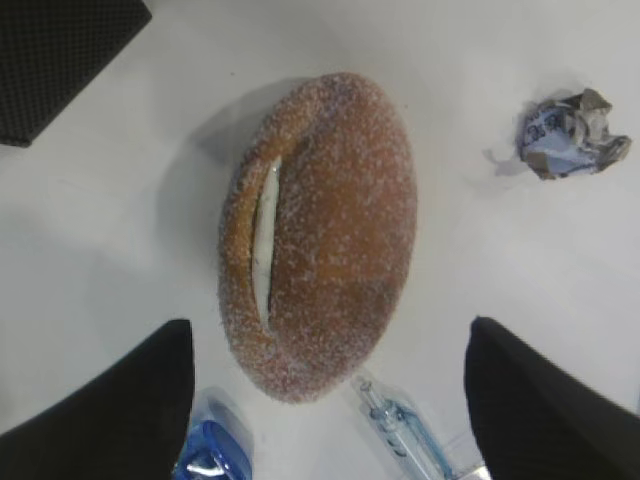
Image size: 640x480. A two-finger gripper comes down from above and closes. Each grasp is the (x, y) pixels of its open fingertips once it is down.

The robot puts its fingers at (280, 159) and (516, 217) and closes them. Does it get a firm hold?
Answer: No

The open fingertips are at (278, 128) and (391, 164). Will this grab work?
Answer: No

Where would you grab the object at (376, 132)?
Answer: [[192, 216], [429, 256]]

